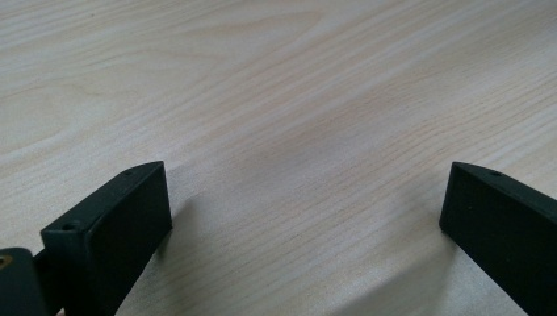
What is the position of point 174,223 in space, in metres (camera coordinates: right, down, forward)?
(-0.043, 0.027, 0.116)

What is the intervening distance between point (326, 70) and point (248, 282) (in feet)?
0.364

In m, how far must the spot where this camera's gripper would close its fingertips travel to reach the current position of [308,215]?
0.017

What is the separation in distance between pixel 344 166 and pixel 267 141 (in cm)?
3.7

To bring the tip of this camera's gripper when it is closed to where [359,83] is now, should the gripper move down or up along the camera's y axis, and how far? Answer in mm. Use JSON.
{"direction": "up", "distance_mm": 47}

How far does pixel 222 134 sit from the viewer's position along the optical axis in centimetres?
13.5

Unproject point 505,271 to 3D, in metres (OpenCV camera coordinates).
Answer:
(0.059, 0.029, 0.073)

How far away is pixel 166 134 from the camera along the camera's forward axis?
0.442 feet

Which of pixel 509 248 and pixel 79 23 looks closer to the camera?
pixel 509 248

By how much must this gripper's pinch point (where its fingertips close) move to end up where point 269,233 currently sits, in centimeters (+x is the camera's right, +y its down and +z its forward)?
(-1.3, 2.3, 0.1)

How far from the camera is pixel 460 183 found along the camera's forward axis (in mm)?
86

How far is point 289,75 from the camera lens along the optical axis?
152mm

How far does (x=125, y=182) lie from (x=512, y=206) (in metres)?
0.100

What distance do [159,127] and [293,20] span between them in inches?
3.97

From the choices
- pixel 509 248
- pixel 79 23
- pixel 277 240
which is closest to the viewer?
pixel 509 248

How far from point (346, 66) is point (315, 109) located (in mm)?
34

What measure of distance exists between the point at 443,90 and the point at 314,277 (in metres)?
0.116

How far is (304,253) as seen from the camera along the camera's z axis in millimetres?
111

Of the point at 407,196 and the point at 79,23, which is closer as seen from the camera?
the point at 407,196

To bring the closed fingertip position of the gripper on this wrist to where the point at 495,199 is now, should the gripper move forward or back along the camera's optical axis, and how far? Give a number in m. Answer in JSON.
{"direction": "back", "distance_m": 0.039}

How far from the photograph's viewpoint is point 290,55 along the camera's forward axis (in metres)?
0.158

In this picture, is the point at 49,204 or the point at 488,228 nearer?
the point at 488,228

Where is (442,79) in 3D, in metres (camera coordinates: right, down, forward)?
(0.087, -0.042, 0.151)

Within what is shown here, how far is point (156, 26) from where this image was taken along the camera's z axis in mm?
168

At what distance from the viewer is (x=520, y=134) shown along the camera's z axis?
136mm

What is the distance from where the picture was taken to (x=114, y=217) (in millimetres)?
67

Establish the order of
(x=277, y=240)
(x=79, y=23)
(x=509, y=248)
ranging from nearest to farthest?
(x=509, y=248) → (x=277, y=240) → (x=79, y=23)
